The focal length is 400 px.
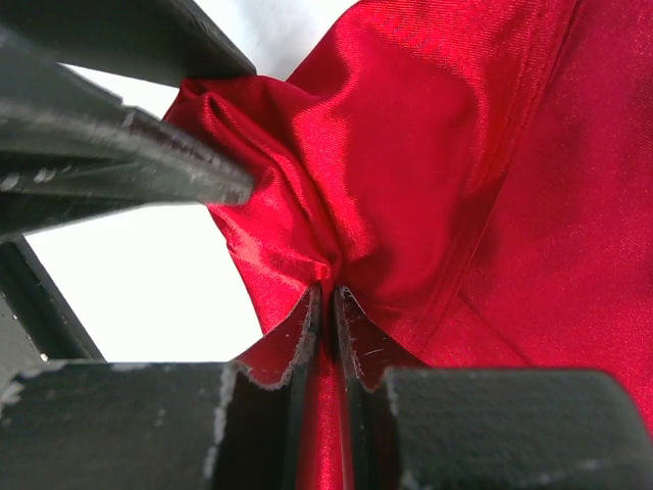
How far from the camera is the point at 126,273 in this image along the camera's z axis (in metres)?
0.205

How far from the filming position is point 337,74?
13.8 cm

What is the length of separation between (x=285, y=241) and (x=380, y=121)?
54 millimetres

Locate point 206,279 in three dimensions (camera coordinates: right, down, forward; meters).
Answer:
(-0.060, 0.016, 0.192)

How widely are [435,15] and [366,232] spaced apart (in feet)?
0.242

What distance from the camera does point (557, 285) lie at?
137 millimetres

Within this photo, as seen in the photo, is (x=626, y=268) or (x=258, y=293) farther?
(x=258, y=293)

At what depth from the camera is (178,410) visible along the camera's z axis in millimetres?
33

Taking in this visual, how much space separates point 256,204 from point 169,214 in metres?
0.064

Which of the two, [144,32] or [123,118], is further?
[144,32]

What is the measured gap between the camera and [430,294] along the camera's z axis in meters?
0.151

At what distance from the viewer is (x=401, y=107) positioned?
0.137 meters

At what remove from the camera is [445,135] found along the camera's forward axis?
0.137 meters

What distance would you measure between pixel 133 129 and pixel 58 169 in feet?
0.087

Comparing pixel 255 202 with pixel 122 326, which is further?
pixel 122 326

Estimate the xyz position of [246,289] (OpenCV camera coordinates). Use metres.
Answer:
(-0.037, 0.019, 0.174)

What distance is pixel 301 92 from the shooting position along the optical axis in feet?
0.455

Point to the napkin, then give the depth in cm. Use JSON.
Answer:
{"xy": [459, 153], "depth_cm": 13.7}
